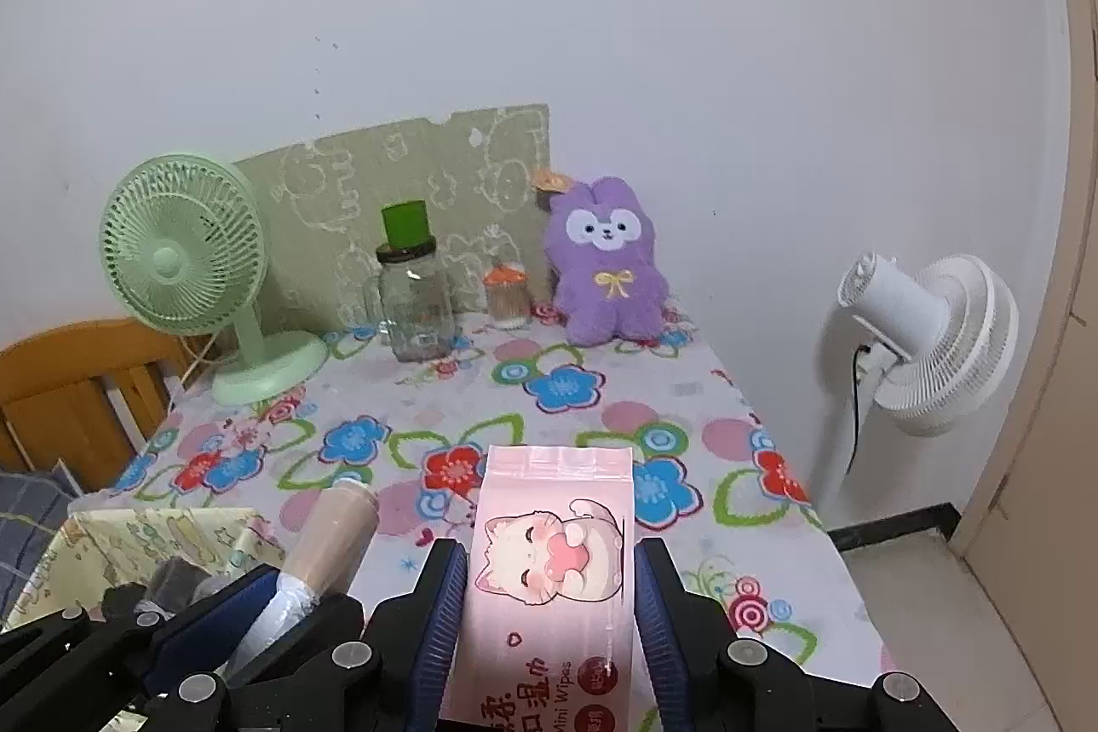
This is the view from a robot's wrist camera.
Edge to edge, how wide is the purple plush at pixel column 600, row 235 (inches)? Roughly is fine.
I'd put it at 5 in.
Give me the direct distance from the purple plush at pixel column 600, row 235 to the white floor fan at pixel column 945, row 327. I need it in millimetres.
Straight line: 498 mm.
